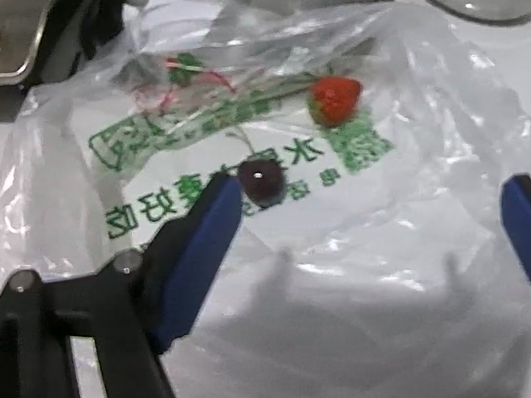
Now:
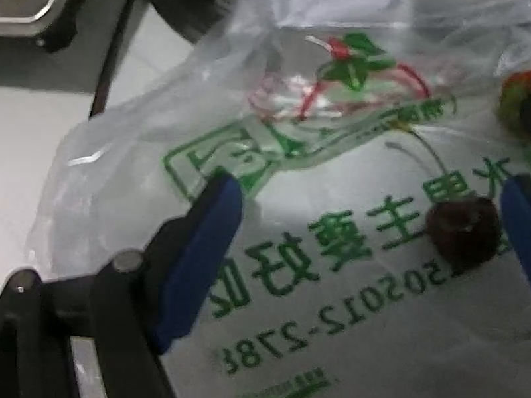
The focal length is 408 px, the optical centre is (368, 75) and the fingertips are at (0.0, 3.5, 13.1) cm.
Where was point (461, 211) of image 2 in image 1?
[256, 166]
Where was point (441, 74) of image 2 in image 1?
[244, 82]
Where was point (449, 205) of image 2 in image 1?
[250, 163]
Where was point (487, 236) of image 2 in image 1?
[276, 183]
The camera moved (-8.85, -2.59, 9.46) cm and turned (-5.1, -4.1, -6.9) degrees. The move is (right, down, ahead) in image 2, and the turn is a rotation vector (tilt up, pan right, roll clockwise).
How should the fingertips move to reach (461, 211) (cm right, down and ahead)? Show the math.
Match in image 1: (256, 166)
Lens distortion: too large to triangulate
Depth by eye ≈ 13.9 cm
Right of the camera ≈ 3.4 cm
Down from the camera ≈ 4.9 cm
From the fingertips = (right, down, depth) - fingertips = (3.4, 4.9, 13.9) - (0.0, 3.5, 13.1) = (3.4, 1.4, 0.8) cm
Between the fingers? maybe
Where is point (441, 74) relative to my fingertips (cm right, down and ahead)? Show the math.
Match in image 1: (244, 82)
Lens distortion: small
With the camera's turn undone = (244, 82) rotated by (5.1, 4.1, 6.9) degrees = (277, 33)
Shift in x = 277 - 441 = -164 px
Pixels from centre = 277 - 368 = -91 px
Depth = (focal length · move right - pixels from centre · move ahead) / shift = (408 · (-8.85) - (-91) · 9.46) / (-164) = (-3610.8 - (-860.86)) / (-164) = -2749.94 / (-164) = 16.8 cm
Right of the camera = (x - centre x) · depth / focal length = (441 - 368) · 16.8 / 408 = 3.0 cm
Down from the camera = (y - centre y) · depth / focal length = (74 - 75) · 16.8 / 408 = 0.0 cm
From the fingertips = (right, down, depth) - fingertips = (3.0, 0.0, 16.8) - (0.0, 3.5, 13.1) = (3.0, -3.5, 3.7) cm
Between the fingers? no
